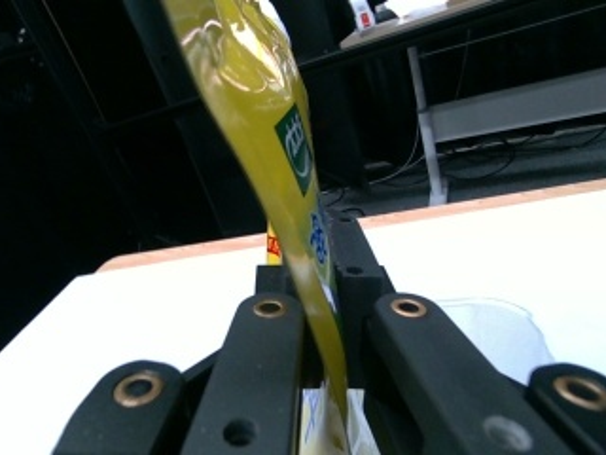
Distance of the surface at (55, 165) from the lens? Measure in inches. Approximately 48.8 in
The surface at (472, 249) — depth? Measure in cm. Approximately 37.1 cm
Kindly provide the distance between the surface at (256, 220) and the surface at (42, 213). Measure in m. Approximately 0.748 m
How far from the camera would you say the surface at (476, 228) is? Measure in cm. Approximately 39.5 cm
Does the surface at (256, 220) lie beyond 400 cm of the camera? No
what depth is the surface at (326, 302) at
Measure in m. Approximately 0.074 m
